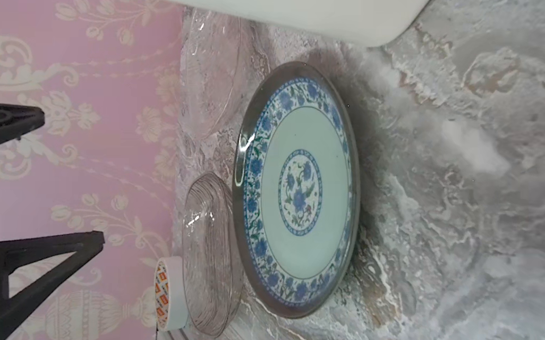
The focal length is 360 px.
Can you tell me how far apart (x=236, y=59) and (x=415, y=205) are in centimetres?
24.8

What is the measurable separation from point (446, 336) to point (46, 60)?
577 millimetres

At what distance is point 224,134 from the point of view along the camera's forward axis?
1.232ft

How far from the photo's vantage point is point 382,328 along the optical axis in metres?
0.172

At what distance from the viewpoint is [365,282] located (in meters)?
0.185

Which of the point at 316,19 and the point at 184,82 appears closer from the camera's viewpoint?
the point at 316,19

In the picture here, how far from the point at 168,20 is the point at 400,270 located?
21.86 inches

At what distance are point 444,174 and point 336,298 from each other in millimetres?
99

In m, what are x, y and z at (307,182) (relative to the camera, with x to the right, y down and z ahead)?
(0.025, 0.008, 0.232)

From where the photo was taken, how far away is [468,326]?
5.20 inches

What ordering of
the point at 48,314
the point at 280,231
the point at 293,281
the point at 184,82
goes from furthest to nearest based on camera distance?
the point at 48,314 > the point at 184,82 > the point at 280,231 > the point at 293,281

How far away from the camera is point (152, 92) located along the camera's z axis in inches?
23.37

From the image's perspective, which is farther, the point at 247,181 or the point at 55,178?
the point at 55,178

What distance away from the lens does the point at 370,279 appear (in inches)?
7.13

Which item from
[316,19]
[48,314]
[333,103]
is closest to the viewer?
[316,19]

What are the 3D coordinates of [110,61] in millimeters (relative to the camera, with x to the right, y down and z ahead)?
(-233, -148, 565)

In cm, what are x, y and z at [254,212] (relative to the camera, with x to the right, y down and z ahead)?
(-1.2, 3.3, 29.1)

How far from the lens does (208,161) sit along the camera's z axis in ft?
1.370

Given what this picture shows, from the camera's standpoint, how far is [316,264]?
0.218 meters

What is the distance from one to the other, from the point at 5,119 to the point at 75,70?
39.2 cm

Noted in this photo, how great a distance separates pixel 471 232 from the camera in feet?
0.437

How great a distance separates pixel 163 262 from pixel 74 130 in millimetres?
228

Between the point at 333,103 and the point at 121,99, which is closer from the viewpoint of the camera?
the point at 333,103
